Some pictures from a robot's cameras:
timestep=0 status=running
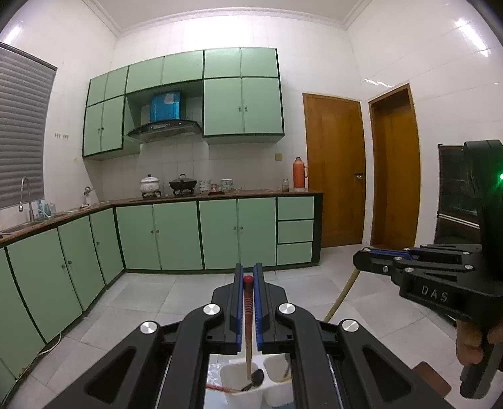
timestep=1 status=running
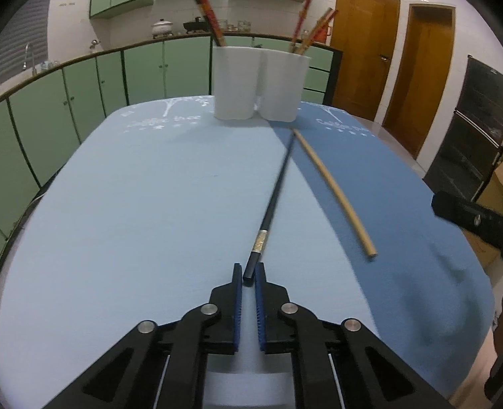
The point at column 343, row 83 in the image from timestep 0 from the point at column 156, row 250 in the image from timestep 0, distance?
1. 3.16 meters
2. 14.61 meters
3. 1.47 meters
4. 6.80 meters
1. 3.16 meters

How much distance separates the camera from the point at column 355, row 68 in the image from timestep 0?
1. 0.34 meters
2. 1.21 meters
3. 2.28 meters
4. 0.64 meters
3. 2.28 meters

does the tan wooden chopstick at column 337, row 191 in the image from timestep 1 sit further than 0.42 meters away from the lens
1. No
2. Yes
1. No

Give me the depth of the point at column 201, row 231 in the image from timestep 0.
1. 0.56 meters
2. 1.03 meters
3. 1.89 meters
3. 1.89 meters

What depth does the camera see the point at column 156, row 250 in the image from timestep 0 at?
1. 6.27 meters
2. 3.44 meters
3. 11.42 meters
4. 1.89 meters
4. 1.89 meters

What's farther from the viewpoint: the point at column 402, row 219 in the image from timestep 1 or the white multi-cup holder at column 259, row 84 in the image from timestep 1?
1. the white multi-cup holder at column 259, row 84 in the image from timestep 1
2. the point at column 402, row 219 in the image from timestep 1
1. the white multi-cup holder at column 259, row 84 in the image from timestep 1

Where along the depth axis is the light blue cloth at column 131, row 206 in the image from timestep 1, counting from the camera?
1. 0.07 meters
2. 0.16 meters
2. 0.16 meters

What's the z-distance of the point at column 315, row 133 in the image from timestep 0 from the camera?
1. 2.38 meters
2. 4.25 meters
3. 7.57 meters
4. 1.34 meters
1. 2.38 meters

